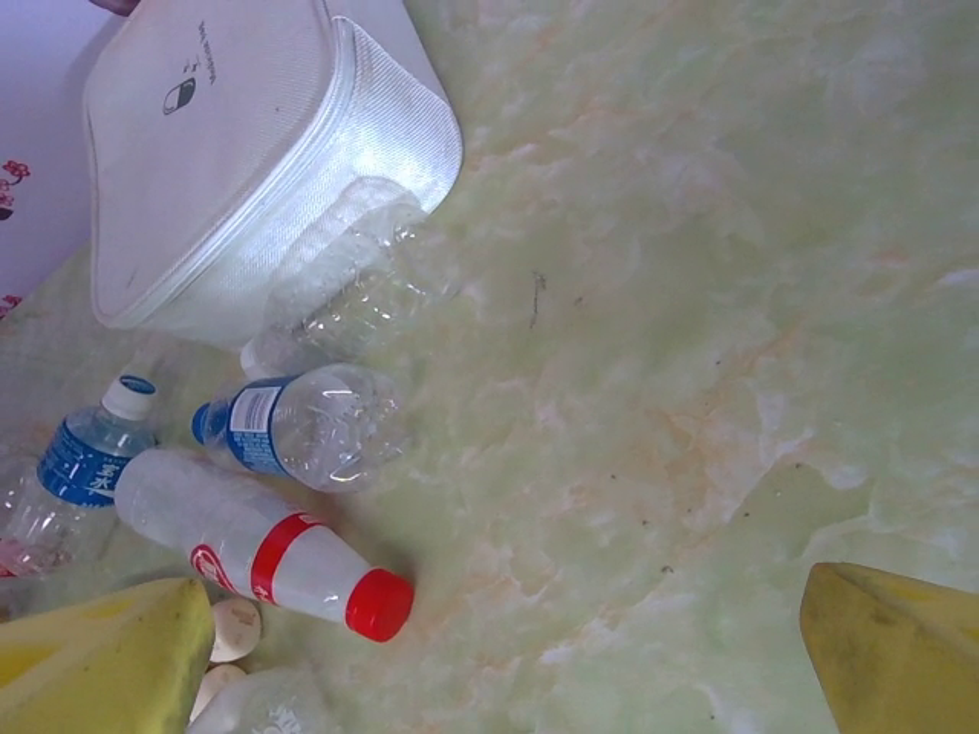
Operator: If objects in the photo were listed from top to bottom, which of the red cap seen at (378, 607) or the blue-labelled bottle seen at (321, 427) would come earlier? Return JSON.
Robot: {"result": "the blue-labelled bottle"}
Operator: Looking at a transparency of this image from its reverse side, is the blue-labelled bottle seen at (321, 427) to the left or right? Return JSON.
Robot: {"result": "right"}
